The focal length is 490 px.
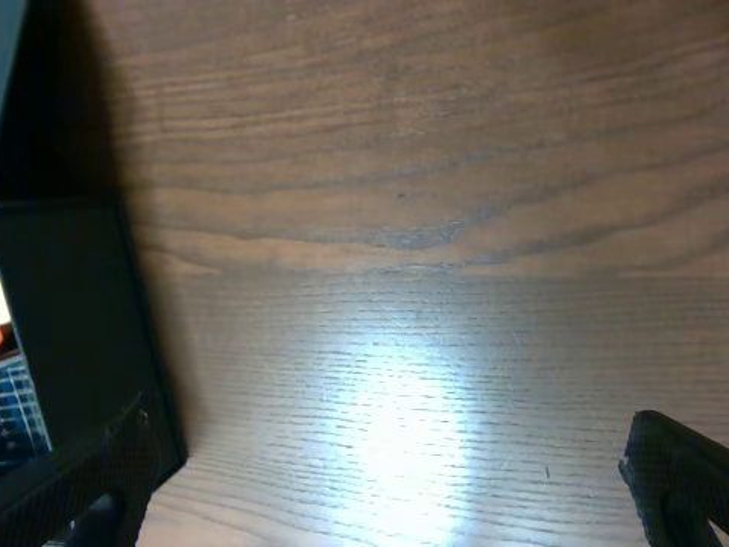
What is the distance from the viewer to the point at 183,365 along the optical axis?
1.058 feet

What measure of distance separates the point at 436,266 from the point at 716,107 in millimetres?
140

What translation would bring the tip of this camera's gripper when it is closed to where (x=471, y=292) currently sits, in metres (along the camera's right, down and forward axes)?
(0.050, -0.025, 0.154)

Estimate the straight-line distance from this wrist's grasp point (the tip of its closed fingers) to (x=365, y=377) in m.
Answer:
0.186

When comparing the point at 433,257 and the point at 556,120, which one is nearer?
the point at 556,120

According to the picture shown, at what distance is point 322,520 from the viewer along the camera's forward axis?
30.9cm

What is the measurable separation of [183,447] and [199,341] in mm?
77

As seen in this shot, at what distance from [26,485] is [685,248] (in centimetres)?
24.1

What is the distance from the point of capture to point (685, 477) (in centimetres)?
7.5

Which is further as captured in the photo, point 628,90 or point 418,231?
point 418,231

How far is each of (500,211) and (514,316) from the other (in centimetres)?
5.3

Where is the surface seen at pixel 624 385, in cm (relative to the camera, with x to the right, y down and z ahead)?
(12.6, 5.4, 23.2)

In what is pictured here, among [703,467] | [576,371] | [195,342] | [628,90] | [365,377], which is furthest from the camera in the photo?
[195,342]

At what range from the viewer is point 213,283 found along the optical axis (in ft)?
0.989

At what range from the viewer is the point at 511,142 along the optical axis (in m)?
0.229

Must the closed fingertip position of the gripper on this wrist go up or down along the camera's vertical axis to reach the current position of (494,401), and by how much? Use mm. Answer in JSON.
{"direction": "down", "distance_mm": 33}

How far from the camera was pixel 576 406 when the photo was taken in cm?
24.2

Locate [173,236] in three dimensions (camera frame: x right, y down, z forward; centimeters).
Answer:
(-11.5, -2.3, 30.5)

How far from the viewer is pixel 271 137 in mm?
270

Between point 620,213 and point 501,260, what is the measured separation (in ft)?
0.189

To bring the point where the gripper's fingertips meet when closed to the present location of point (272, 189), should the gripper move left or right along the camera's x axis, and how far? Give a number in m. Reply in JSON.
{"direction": "left", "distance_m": 0.055}

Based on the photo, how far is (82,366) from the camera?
271 millimetres

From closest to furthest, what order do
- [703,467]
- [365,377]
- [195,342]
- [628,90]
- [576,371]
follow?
[703,467] → [628,90] → [576,371] → [365,377] → [195,342]

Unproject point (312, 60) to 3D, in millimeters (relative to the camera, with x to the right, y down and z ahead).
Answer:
(-27, -110, 253)

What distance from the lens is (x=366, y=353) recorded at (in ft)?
0.906

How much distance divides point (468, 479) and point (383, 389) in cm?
6.8

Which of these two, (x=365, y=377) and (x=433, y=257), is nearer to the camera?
(x=433, y=257)
